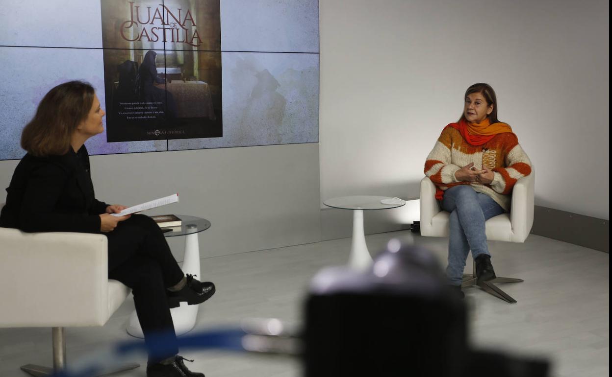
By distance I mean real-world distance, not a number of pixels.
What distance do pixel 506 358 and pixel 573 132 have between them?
5709mm

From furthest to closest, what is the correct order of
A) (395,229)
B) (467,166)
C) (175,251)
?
1. (395,229)
2. (175,251)
3. (467,166)

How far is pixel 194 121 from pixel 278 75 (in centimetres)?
81

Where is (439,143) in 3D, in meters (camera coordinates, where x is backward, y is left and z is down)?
(-4.32, -0.93, -0.32)

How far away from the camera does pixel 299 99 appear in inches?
207

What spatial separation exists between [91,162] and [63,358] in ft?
6.76

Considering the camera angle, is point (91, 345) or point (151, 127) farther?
point (151, 127)

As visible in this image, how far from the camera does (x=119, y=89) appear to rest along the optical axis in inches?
180

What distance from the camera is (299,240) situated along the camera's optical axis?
5465 mm

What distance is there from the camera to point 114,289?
2.74 meters

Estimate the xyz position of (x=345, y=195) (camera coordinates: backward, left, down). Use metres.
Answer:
(-5.65, -0.36, 0.06)

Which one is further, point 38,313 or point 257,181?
point 257,181

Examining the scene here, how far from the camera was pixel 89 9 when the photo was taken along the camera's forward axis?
14.3ft

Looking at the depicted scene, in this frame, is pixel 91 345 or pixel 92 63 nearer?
pixel 91 345

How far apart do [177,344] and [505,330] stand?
3.40 meters

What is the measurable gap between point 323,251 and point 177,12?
2.23 m

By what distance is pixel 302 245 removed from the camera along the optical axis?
546cm

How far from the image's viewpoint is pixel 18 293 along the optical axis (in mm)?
2514

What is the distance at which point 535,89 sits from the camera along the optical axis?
5836mm

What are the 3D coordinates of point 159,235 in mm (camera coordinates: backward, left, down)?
(-2873, 680, 219)

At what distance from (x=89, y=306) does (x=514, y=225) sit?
266 centimetres

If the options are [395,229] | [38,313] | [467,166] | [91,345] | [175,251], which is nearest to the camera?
[38,313]

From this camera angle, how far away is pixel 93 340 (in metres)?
3.38
